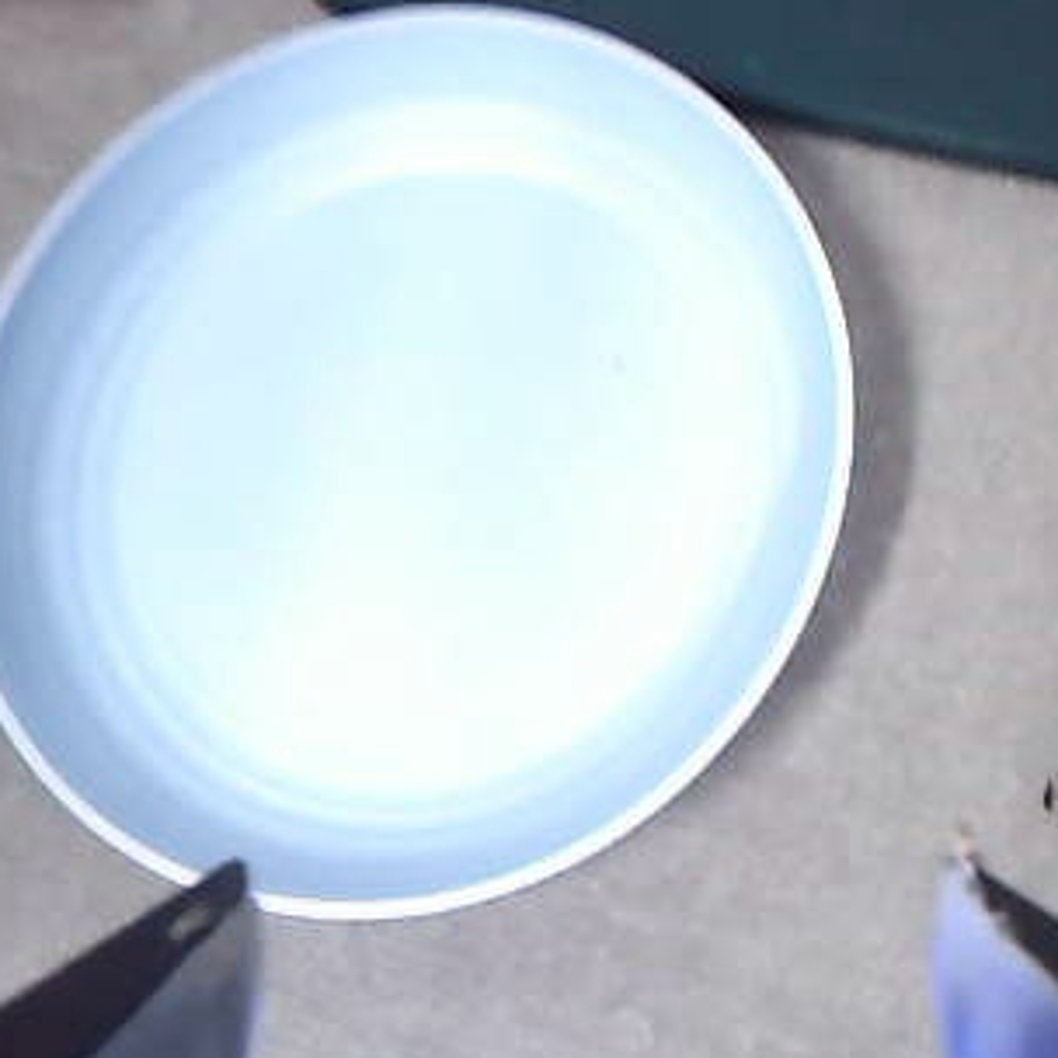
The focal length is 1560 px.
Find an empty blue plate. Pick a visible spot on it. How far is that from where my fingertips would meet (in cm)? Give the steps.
Where the fingertips would meet: at (611, 977), depth ≈ 12.3 cm
Empty blue plate: at (395, 450), depth ≈ 35.9 cm
Ahead = object depth - fingertip depth = 35.9 - 12.3 = 23.6 cm
Right of the fingertips ≈ -4.8 cm
Down from the fingertips ≈ -6.4 cm
Total distance = sqrt(ahead^2 + right^2 + down^2) = sqrt(23.6^2 + (-4.8)^2 + (-6.4)^2) = 24.9 cm
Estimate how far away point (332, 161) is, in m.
0.377
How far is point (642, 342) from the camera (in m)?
0.351
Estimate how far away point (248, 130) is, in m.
0.370
